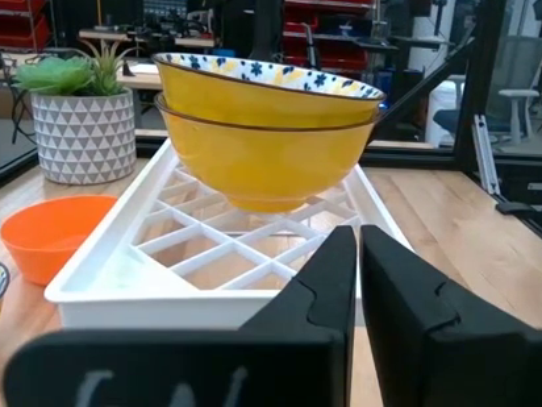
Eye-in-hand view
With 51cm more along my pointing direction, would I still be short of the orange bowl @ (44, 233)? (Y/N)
N

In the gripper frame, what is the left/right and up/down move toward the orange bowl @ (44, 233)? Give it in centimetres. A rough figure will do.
Left: 29cm, down: 15cm

